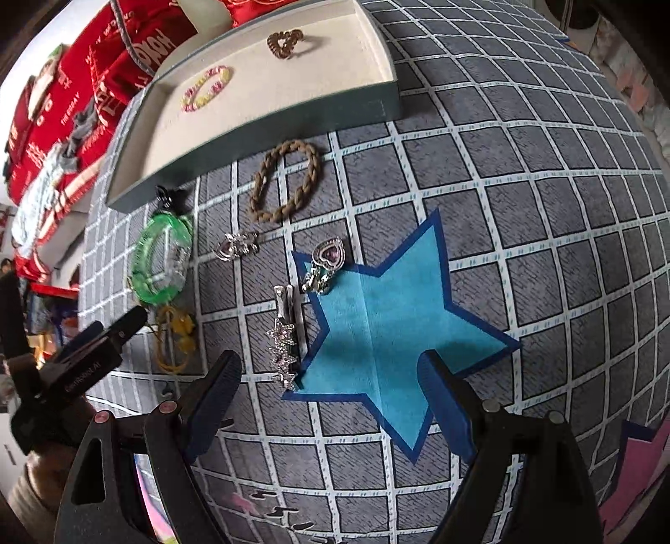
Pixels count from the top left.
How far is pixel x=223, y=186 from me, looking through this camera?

17.6 centimetres

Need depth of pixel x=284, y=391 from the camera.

14.5 centimetres

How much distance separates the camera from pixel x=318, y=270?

14.3 centimetres

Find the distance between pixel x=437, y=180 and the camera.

13.1 centimetres

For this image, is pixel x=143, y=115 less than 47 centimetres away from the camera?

Yes

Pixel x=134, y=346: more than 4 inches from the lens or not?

Yes

